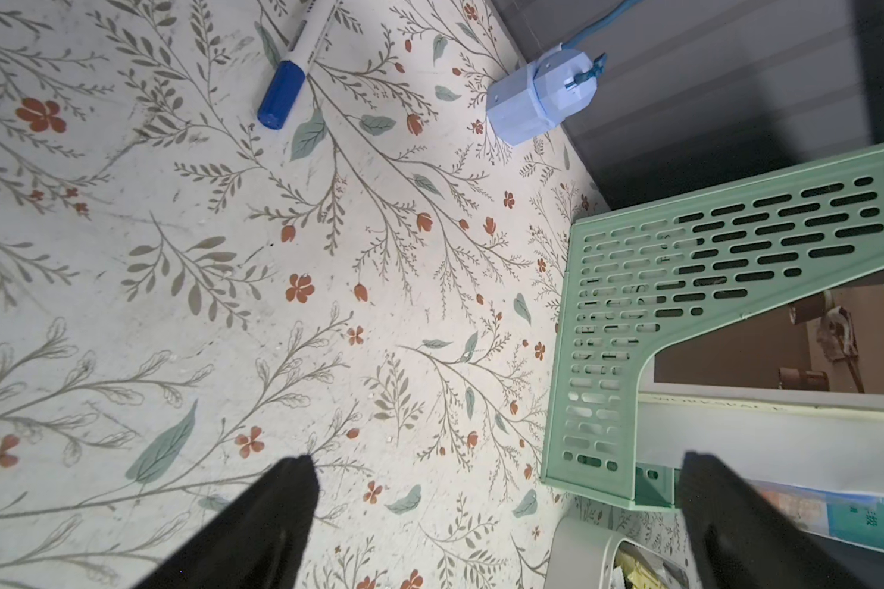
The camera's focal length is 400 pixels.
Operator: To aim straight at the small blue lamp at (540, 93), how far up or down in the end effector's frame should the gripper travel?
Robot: up by 4.4 centimeters
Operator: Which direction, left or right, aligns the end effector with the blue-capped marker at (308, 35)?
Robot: left
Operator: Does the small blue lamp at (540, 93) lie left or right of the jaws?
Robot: right
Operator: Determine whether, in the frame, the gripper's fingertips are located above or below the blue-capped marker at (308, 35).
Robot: below
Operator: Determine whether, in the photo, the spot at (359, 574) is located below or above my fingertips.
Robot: below
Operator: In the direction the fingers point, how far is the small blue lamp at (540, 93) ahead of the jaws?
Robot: ~30.7 centimeters
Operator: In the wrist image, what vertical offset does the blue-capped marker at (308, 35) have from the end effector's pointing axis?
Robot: up by 8.7 centimeters
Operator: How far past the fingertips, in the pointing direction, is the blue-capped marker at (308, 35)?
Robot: ~21.6 centimeters
